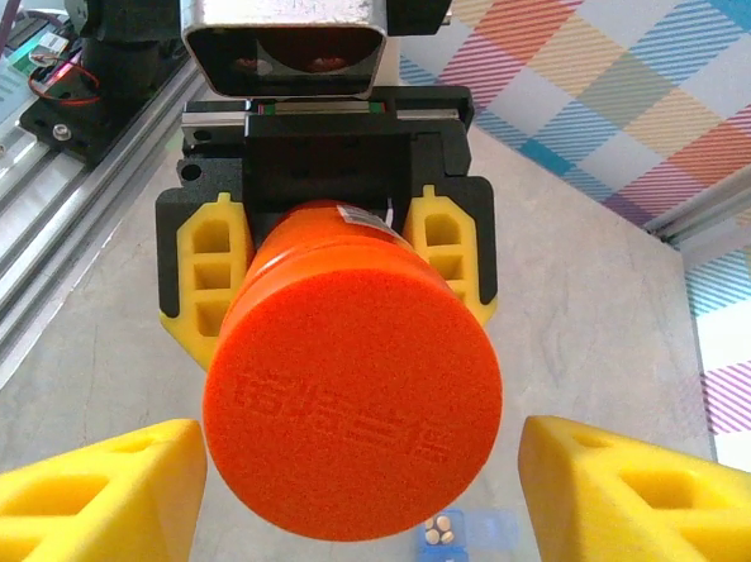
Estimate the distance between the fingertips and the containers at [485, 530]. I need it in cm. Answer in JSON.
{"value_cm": 40}

